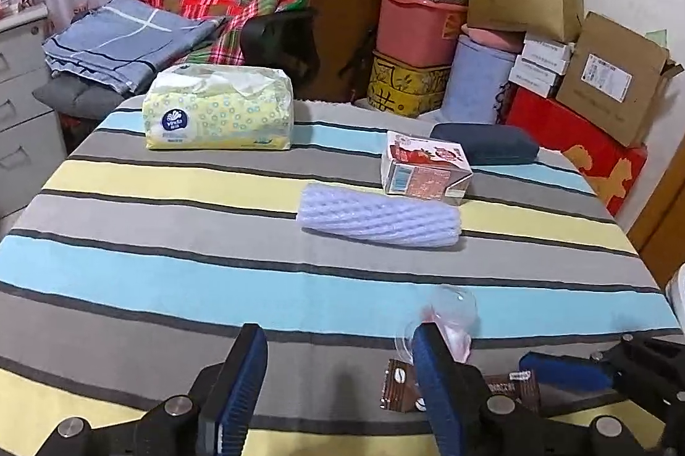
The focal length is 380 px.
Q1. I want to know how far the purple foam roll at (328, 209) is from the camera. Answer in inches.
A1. That's 9.3 in.

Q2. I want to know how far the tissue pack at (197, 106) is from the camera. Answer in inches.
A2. That's 11.0 in.

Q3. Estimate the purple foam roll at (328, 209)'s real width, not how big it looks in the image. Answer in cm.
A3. I'd say 3.1 cm.

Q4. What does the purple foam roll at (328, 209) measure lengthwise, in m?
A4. It's about 0.109 m long.

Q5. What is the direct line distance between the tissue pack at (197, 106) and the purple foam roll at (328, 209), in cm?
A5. I get 14.7 cm.

